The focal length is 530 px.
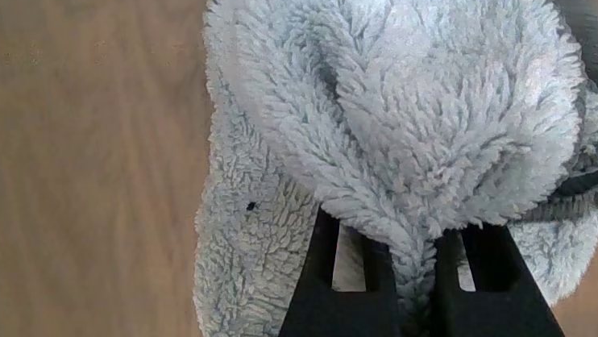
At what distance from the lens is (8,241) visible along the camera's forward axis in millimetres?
204

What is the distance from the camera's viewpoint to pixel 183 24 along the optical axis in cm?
17.6

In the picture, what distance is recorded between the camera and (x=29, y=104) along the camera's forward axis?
18.7cm

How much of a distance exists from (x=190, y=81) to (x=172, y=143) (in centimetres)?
2.3

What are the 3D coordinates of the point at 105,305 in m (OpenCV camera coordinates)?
(-0.073, 0.052, 0.210)

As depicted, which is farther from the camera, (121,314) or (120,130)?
(121,314)

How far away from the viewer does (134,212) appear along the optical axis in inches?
7.76

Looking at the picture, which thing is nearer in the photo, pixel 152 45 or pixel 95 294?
pixel 152 45

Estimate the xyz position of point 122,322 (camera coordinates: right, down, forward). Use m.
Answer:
(-0.067, 0.059, 0.211)

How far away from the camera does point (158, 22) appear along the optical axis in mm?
176

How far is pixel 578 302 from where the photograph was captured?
197 millimetres

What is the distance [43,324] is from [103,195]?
0.060 meters

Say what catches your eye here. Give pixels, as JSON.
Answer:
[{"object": "cloth", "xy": [393, 86]}]

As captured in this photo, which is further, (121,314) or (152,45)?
(121,314)

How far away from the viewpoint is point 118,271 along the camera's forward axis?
0.205m

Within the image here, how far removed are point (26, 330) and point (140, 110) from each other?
0.101 metres

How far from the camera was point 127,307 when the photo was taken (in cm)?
20.9

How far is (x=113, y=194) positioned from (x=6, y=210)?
0.039 meters
